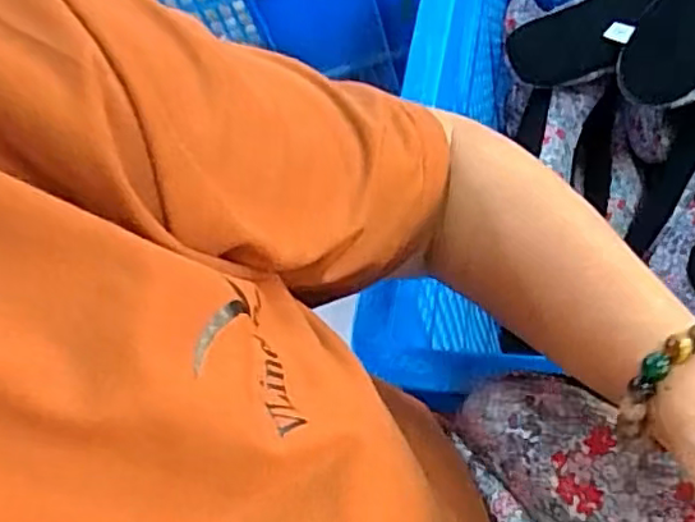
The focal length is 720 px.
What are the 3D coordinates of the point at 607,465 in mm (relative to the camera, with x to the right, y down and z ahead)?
(108, 85, 275)

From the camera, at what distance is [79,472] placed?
0.617 ft

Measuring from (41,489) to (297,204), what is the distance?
0.118 m

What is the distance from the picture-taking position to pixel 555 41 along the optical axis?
2.339ft

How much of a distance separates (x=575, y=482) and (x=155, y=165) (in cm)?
19.7

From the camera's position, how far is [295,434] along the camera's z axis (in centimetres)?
20.9

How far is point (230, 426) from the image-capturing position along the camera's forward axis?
0.649 feet

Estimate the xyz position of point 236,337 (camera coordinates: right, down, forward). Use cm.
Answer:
(-2.8, 2.2, 21.0)

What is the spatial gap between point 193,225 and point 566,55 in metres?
0.591

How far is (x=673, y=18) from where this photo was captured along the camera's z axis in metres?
0.680

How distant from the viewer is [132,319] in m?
0.191

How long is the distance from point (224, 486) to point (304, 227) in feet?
0.306

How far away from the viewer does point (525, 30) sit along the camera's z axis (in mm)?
716

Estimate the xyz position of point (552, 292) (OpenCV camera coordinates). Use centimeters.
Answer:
(8.1, 1.2, 27.1)

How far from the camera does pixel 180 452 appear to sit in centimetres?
19.6

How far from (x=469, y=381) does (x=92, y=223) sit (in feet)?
0.723

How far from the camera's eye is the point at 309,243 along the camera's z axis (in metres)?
0.262
